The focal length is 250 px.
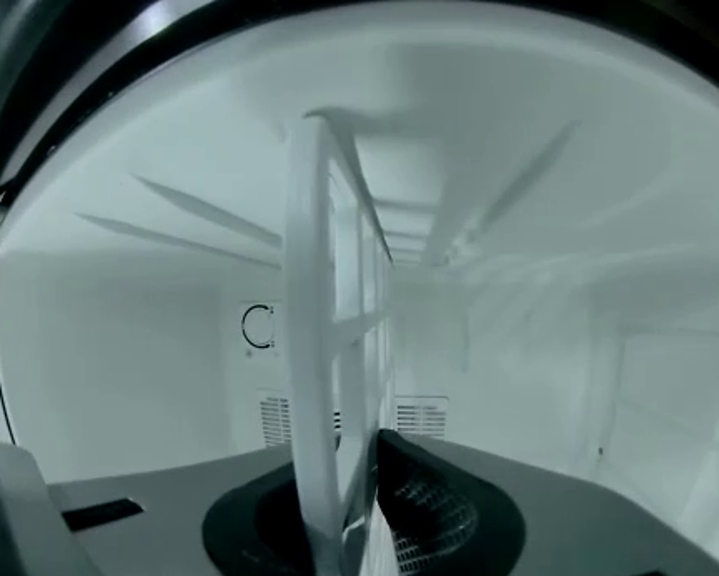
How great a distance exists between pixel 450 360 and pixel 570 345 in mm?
126

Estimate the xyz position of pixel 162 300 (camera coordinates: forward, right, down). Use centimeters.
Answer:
(18.1, -16.5, 0.8)

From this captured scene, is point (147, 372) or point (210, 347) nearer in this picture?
point (147, 372)

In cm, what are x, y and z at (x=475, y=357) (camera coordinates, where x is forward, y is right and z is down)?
(22.1, 11.1, 6.5)

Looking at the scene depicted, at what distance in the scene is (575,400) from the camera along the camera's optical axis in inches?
7.70

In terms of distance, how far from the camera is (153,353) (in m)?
0.176

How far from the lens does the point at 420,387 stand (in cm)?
22.9

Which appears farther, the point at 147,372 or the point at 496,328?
the point at 496,328

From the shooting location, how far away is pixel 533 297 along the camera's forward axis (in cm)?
21.3

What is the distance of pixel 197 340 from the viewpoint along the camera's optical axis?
24.1 centimetres

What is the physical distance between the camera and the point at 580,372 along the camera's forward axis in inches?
7.72

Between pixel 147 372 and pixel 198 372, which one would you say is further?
pixel 198 372

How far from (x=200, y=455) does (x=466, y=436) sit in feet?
0.941

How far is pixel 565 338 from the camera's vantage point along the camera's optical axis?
7.99 inches

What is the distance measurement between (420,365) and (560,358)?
14.4 cm

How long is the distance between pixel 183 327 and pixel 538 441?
375mm

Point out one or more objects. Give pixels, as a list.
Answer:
- shelf (333, 382)

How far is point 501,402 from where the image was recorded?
0.701 ft
